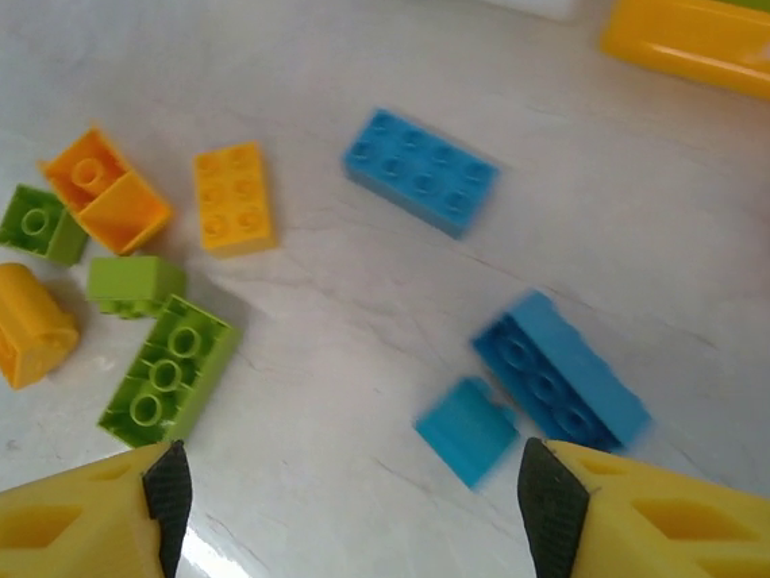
(1) Which direction, right or left, would a camera pan that heads toward the green lego at pixel (160, 397)?
Solution: left
(2) Facing the camera, which way do I nudge the green lego at pixel (160, 397) so it gets nearer the blue brick at pixel (397, 160), my left or right?
Solution: left
(3) Suppose an object were set at the exact midpoint of the blue brick at pixel (397, 160) and the yellow-orange lego at pixel (14, 315). Would it show up left of the blue brick at pixel (397, 160) in the image?
Solution: yes
(4) In a y-up frame laid over the photo, is the y component of the offset vector from the blue brick at pixel (397, 160) toward the green lego at pixel (160, 397) negative or positive?
Solution: negative
(5) With y measured upward from the image's bottom edge, which of the blue brick at pixel (397, 160) or the green lego at pixel (160, 397) comes first when sorting by y ascending?
Solution: the green lego
